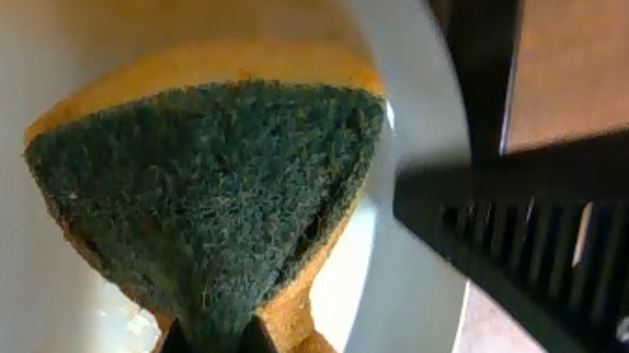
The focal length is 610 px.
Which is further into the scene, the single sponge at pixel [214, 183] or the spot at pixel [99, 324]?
the spot at pixel [99, 324]
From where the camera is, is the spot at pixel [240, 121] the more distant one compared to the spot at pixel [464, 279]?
no
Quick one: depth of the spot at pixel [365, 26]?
roughly 15.2 cm
